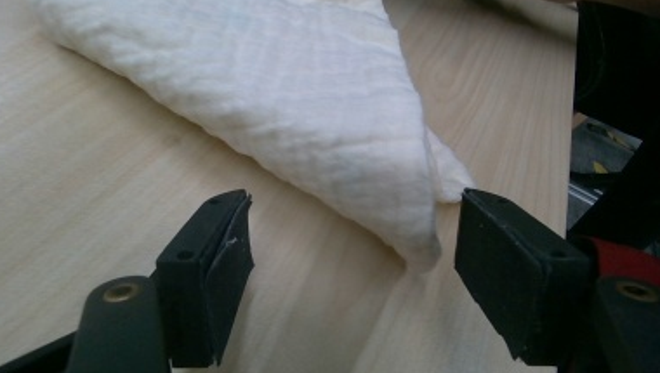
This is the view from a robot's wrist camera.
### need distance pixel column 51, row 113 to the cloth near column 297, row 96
The direct distance between pixel column 51, row 113 and the cloth near column 297, row 96 works out to 88mm.

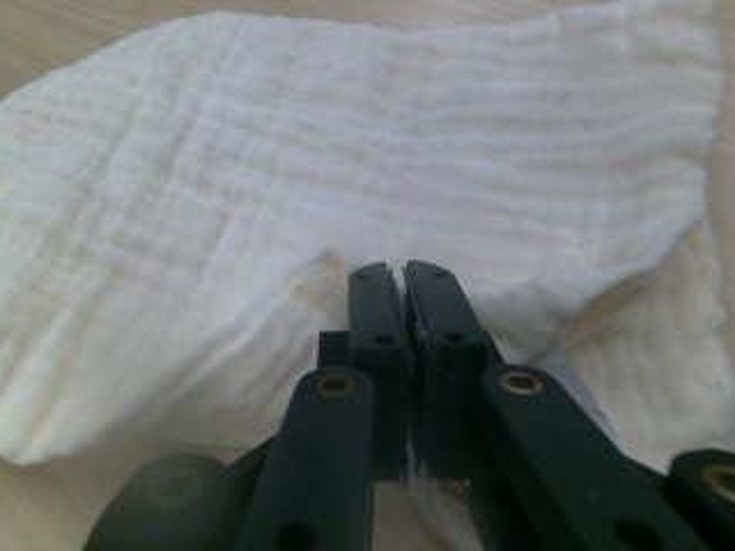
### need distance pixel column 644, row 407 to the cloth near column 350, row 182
The direct distance between pixel column 644, row 407 and the cloth near column 350, row 182 works out to 89mm.

